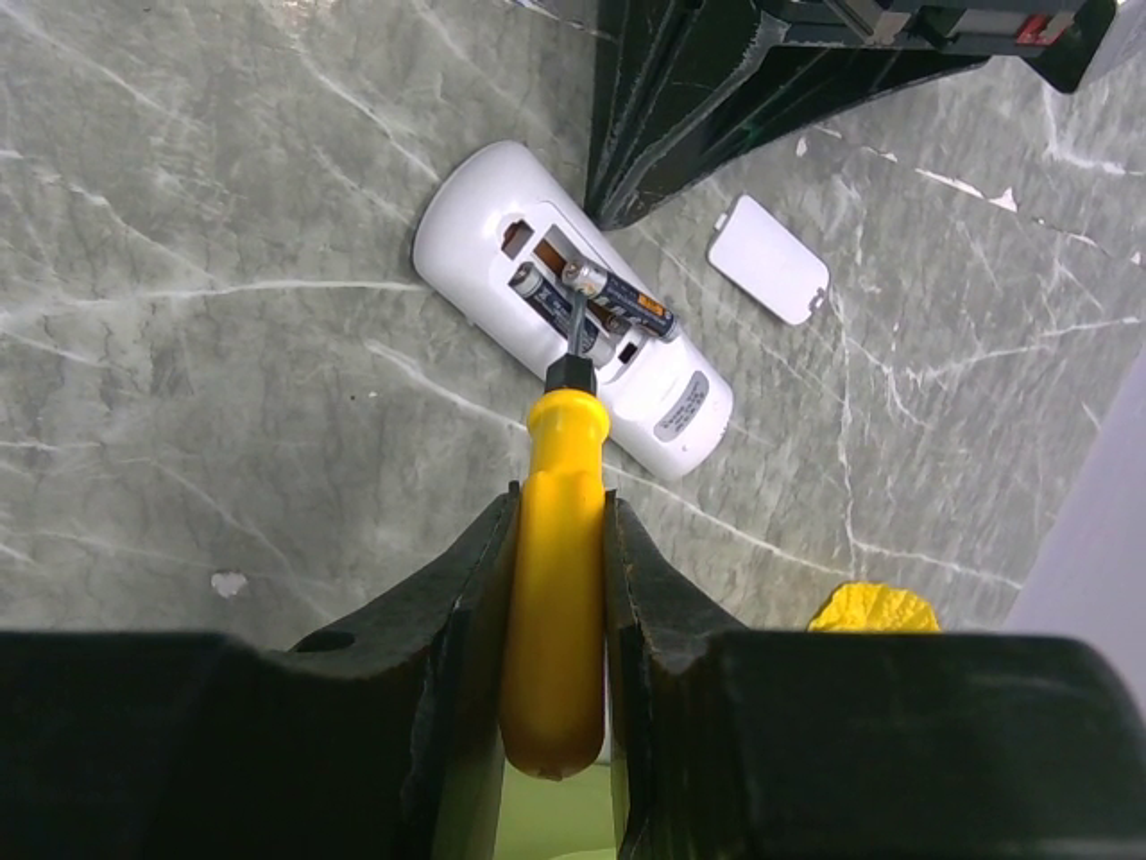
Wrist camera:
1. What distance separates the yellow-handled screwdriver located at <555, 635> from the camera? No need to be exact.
About 116 mm.
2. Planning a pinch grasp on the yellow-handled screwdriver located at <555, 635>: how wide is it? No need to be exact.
Somewhere near 15 mm.
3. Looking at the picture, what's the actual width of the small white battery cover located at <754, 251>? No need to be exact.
Just about 28 mm.
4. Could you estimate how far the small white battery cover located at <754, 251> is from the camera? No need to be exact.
Its depth is about 264 mm.
